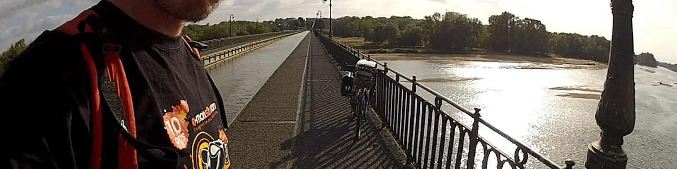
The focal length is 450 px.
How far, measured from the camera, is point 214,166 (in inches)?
73.1

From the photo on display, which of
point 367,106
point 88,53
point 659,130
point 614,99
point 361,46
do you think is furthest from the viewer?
point 361,46

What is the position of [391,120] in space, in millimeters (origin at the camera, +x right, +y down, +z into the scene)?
(782, 534, 6566)

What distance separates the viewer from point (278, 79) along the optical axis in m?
14.1

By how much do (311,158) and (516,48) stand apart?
2127 inches

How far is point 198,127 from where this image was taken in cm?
169

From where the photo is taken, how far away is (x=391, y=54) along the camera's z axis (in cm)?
5512

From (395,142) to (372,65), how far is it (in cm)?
138

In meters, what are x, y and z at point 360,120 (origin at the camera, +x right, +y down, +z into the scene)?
(0.31, 0.53, 6.48)

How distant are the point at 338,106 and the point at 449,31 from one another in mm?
66012

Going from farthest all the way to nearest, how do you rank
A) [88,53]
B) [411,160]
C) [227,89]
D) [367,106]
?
1. [227,89]
2. [367,106]
3. [411,160]
4. [88,53]

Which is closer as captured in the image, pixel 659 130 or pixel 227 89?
pixel 659 130

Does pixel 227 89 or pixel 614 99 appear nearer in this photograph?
pixel 614 99

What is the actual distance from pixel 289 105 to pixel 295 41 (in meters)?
59.8

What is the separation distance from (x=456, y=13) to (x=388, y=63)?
161 ft

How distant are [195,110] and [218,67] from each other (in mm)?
22781

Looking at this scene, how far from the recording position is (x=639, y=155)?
7.64m

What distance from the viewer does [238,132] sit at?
6605mm

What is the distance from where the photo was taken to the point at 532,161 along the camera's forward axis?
244 inches

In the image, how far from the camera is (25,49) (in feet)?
3.73

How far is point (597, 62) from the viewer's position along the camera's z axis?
3484 centimetres

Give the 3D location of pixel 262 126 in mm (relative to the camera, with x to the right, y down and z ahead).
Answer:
(-1189, 659, 7020)

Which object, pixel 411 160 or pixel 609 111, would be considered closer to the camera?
pixel 609 111
